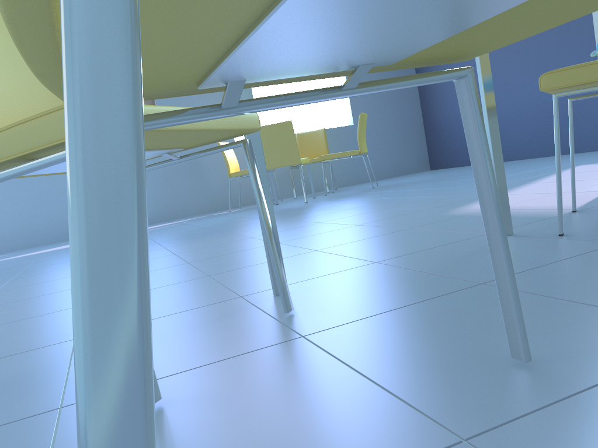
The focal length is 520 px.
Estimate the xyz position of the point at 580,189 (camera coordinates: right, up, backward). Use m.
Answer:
(1.09, 0.13, -2.01)

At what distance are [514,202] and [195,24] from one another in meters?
1.95

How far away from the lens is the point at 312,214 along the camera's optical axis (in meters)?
3.08

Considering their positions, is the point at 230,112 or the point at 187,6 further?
the point at 230,112

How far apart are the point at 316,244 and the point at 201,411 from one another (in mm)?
1223

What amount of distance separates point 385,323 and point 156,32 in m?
0.64

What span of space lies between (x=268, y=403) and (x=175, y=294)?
2.65 ft

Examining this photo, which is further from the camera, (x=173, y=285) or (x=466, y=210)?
(x=466, y=210)

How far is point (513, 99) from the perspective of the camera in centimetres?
511

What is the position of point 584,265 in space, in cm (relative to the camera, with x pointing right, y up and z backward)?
(52, -7, -93)

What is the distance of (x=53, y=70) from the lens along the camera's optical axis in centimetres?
30

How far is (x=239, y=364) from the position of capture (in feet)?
2.42

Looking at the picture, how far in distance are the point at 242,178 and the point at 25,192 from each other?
209 cm

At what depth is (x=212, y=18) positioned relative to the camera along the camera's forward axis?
0.80ft

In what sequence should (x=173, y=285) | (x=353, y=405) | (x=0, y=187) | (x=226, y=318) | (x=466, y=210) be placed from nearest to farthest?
(x=353, y=405) < (x=226, y=318) < (x=173, y=285) < (x=466, y=210) < (x=0, y=187)

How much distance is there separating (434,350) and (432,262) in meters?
0.54

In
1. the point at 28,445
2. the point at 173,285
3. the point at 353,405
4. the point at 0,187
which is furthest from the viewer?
the point at 0,187

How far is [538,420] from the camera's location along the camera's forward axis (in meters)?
0.46

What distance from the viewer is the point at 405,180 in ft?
16.9

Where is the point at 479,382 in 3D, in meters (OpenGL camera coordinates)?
(0.19, -0.17, -0.55)

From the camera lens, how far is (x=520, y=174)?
330 cm

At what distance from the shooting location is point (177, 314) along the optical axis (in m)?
1.11

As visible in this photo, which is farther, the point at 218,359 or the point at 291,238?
the point at 291,238
